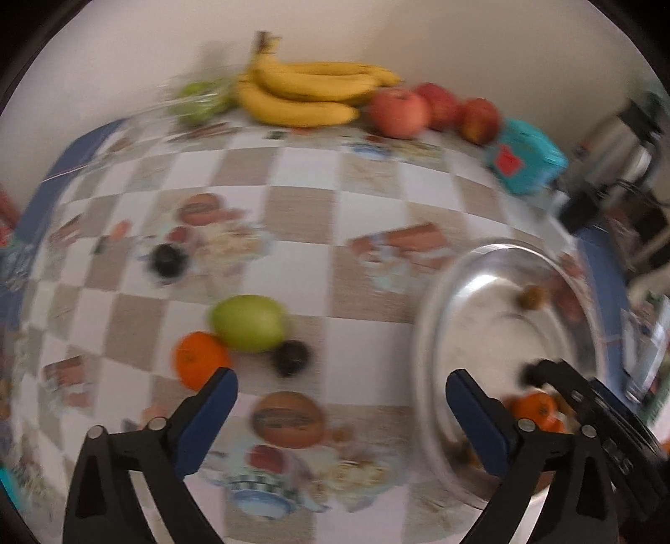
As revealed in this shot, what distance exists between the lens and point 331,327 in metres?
0.185

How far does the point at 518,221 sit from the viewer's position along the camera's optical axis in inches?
9.92

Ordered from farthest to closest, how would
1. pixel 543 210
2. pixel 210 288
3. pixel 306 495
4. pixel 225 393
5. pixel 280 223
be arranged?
pixel 543 210 → pixel 280 223 → pixel 210 288 → pixel 306 495 → pixel 225 393

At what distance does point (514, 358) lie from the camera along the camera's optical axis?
0.187 metres

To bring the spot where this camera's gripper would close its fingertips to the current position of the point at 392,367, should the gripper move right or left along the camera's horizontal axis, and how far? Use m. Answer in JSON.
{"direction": "right", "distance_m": 0.039}

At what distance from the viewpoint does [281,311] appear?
157mm

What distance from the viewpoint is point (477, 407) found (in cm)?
7.8

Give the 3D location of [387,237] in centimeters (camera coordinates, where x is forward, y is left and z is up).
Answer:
(21.8, -4.2, 5.0)

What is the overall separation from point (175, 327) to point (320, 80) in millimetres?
303

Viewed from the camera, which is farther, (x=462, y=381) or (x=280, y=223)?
(x=280, y=223)

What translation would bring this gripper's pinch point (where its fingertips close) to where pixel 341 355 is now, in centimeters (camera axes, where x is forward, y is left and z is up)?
(4.7, -0.2, -0.8)

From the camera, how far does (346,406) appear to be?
6.48 inches

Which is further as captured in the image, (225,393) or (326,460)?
(326,460)

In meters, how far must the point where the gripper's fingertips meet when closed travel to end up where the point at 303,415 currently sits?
0.060

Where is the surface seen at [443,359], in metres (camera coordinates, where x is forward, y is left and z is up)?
(0.181, -0.079, -0.049)

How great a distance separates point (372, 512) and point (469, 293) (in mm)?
191

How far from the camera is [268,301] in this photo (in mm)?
156

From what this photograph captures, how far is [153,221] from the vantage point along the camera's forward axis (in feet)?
0.671

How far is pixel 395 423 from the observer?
162 mm

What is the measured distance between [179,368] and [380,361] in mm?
136

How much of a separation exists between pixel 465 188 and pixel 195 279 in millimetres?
295

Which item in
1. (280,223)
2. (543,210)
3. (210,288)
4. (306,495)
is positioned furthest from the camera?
(543,210)

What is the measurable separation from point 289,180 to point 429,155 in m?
0.177

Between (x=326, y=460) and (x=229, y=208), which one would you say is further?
(x=229, y=208)

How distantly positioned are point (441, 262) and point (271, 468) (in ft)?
0.698

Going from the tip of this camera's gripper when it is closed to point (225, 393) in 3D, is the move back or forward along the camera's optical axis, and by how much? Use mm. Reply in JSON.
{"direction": "back", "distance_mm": 38}

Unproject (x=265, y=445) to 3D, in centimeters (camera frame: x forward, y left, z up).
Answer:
(14.7, 5.0, -10.2)
